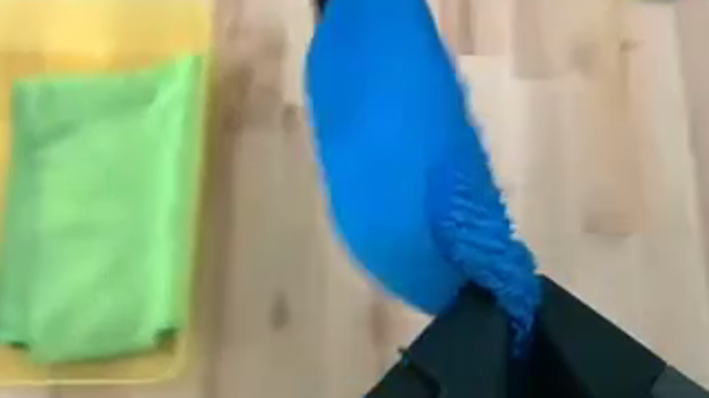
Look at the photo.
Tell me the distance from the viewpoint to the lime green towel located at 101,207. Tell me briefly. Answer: About 50.6 cm.
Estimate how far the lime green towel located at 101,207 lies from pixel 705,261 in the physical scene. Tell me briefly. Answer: ~42.3 cm
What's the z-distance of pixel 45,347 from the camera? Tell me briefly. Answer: Around 47.4 cm.
